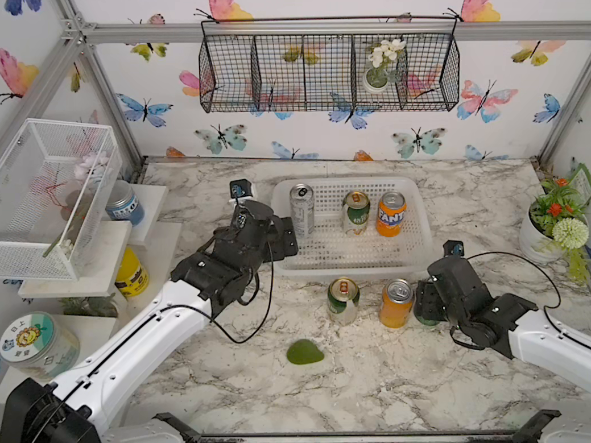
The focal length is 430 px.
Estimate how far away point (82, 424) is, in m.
0.396
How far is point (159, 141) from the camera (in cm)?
122.5
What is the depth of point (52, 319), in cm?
67.2
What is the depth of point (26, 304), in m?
0.830
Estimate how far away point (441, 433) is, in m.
0.802
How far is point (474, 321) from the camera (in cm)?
63.1
